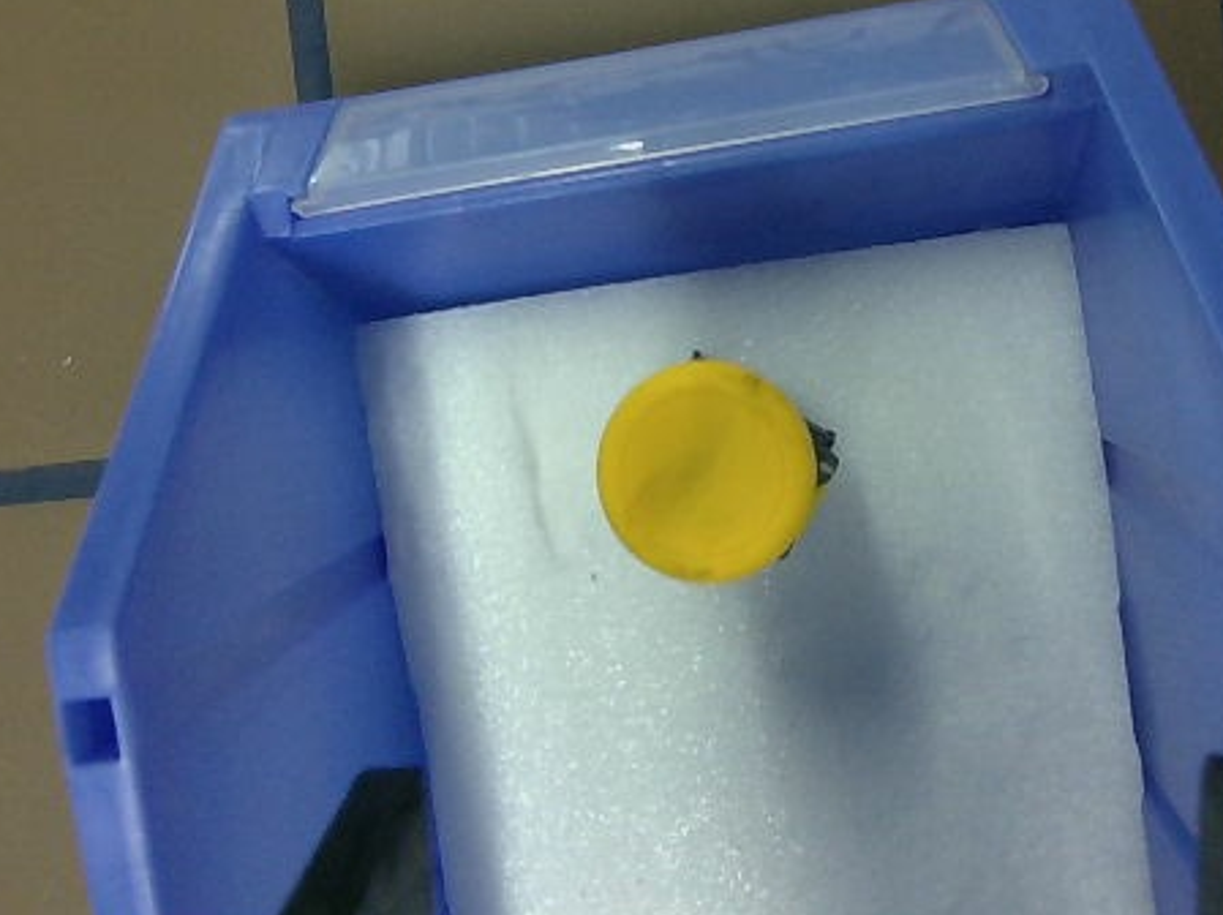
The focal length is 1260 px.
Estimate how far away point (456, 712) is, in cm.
30.5
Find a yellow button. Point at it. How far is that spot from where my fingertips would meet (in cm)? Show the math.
Where the fingertips would meet: pixel (802, 792), depth ≈ 16.0 cm
Yellow button: pixel (706, 472), depth ≈ 21.7 cm
Forward = object depth - fingertip depth = 21.7 - 16.0 = 5.7 cm
Right of the fingertips ≈ -1.2 cm
Down from the fingertips ≈ -3.5 cm
Distance = sqrt(forward^2 + right^2 + down^2) = sqrt(5.7^2 + (-1.2)^2 + (-3.5)^2) = 6.8 cm
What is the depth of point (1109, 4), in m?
0.262
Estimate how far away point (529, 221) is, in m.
0.273
